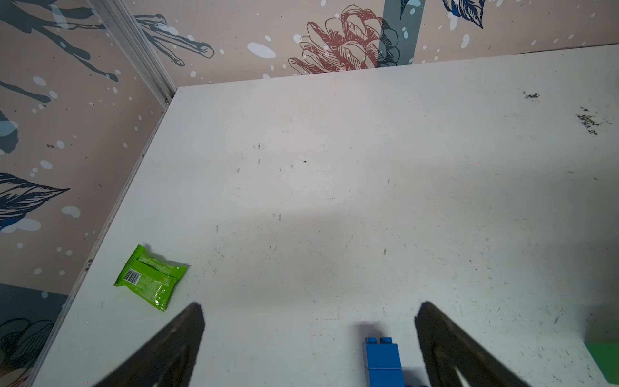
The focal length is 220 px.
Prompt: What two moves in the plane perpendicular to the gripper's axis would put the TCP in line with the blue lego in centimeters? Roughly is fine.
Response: right: 7 cm, down: 15 cm

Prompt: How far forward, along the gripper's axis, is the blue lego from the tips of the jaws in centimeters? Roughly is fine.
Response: 6 cm

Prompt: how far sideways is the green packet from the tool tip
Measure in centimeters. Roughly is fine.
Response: left: 21 cm

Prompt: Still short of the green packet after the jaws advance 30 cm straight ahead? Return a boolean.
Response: false

